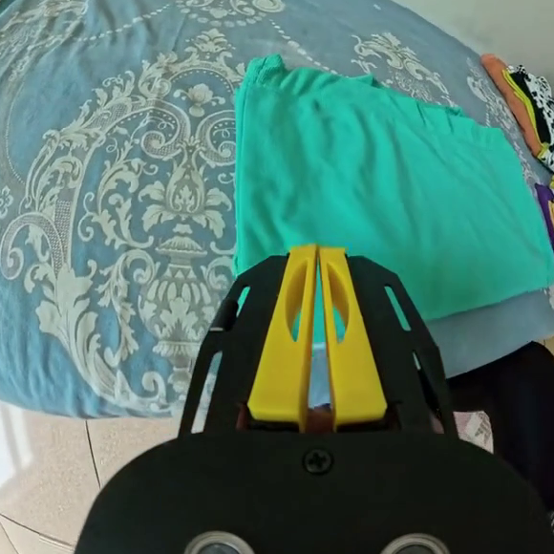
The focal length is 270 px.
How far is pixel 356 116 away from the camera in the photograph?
335 millimetres

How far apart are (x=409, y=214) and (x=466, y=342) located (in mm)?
203

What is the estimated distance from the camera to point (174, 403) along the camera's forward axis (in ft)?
0.75

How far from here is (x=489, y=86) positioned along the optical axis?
563mm

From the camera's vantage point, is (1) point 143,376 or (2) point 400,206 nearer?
(1) point 143,376

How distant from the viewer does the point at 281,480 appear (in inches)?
1.84

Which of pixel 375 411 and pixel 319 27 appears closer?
pixel 375 411

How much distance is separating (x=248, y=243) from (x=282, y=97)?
0.694 ft

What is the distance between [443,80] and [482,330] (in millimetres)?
614

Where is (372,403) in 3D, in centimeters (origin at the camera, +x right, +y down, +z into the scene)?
(2.3, 3.3, 6.2)

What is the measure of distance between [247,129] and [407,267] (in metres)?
0.25

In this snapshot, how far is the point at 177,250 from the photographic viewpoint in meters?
0.26

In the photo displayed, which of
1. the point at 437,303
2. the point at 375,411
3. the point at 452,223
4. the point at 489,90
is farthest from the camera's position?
the point at 489,90

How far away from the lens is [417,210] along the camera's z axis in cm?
33.0

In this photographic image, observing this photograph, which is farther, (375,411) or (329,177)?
(329,177)

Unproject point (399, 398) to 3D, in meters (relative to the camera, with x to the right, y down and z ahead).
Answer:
(0.031, 0.033, 0.062)

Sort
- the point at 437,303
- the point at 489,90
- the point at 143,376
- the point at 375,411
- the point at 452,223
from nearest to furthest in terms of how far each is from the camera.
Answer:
the point at 375,411 < the point at 143,376 < the point at 437,303 < the point at 452,223 < the point at 489,90

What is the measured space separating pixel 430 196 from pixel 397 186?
68mm

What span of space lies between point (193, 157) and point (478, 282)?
0.42 metres

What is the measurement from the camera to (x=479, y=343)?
32.2 centimetres

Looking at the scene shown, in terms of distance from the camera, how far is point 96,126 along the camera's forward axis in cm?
26.2

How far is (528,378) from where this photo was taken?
318mm

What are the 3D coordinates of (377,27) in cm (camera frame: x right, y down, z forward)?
(22.6, -62.0, 44.9)
